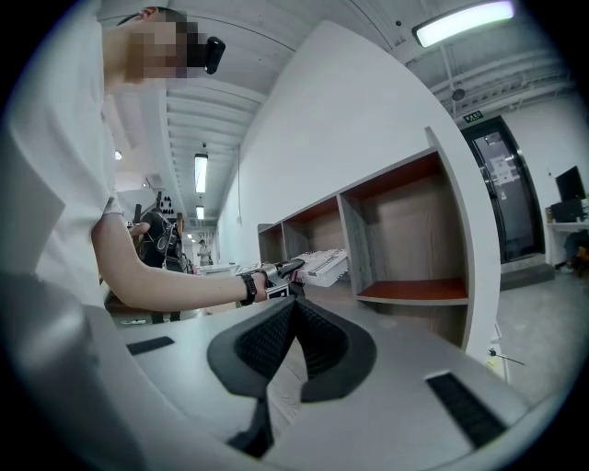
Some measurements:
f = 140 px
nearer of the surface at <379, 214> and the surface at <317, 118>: the surface at <379, 214>
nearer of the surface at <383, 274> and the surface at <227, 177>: the surface at <383, 274>
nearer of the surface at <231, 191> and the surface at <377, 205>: the surface at <377, 205>
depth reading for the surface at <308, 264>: 39 cm
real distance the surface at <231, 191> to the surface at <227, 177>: 69 cm
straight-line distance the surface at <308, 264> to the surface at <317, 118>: 73 cm
